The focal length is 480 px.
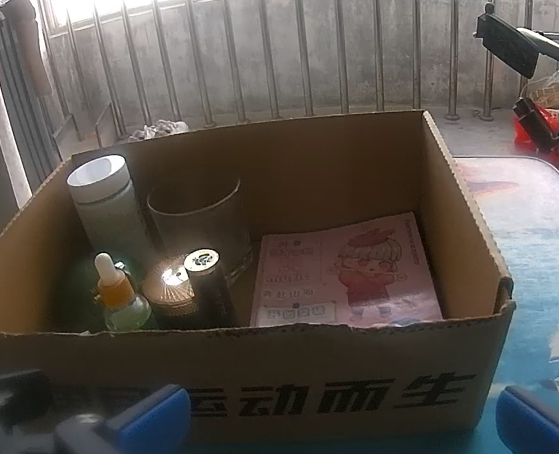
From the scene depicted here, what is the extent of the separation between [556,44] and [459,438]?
125.8cm

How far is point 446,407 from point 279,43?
1916 millimetres

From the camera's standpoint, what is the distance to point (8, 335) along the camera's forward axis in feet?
0.714

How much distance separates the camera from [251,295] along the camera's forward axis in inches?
14.16

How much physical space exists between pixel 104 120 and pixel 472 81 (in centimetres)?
165.2

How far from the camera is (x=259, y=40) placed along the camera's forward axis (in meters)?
1.936

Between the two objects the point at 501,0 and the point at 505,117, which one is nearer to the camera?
the point at 501,0

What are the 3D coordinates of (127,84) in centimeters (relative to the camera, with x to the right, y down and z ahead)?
(-74.1, -69.2, 216.0)

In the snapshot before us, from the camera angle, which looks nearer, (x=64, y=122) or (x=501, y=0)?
(x=501, y=0)

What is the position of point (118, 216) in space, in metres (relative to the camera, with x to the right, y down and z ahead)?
(-0.127, -0.011, 0.365)

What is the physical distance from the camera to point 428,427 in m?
0.239

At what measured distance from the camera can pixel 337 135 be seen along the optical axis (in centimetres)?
39.1

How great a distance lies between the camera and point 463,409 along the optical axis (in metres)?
0.220

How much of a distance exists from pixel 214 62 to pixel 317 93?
0.477 metres

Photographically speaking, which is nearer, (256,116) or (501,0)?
(501,0)

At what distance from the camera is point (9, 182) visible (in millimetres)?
1016

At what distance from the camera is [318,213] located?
1.375 feet
